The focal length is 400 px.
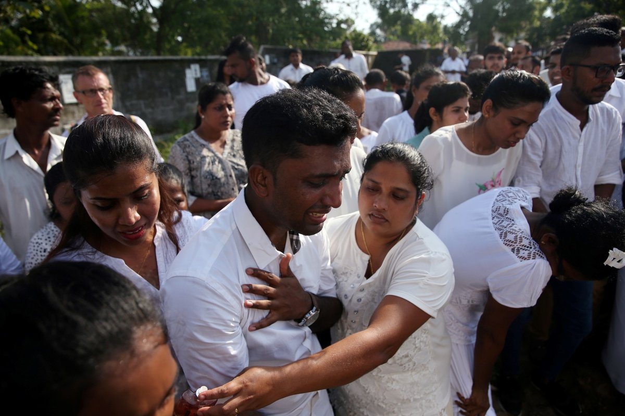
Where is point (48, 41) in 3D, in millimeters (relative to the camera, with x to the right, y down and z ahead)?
(-6994, -4426, 10609)

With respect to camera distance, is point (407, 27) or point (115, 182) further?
point (407, 27)

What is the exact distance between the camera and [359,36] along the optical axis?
18.8 m

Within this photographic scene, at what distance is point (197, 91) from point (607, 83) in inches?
361

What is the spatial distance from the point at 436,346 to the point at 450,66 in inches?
524

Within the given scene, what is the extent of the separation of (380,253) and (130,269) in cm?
107

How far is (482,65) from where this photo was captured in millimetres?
8875

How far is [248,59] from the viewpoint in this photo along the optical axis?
4.72m

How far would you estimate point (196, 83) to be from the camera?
10.3m

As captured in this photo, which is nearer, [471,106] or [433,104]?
[433,104]

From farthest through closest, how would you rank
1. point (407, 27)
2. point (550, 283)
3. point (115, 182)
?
1. point (407, 27)
2. point (550, 283)
3. point (115, 182)

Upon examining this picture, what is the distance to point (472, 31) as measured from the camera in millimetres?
24734

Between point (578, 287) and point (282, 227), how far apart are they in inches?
94.6

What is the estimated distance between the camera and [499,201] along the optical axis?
213 centimetres

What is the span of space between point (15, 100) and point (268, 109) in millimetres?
2447

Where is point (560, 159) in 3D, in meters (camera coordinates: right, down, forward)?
(1.77, -0.34, 2.86)

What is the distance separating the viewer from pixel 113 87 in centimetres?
805

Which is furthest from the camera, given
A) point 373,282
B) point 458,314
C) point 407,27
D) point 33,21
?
point 407,27

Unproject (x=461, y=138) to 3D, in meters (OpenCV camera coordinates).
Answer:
(0.98, -0.46, 2.64)

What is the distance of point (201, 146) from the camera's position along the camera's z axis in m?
3.20

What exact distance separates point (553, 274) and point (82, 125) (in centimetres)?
224

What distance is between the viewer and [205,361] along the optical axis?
4.04 ft

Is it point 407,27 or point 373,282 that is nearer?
point 373,282
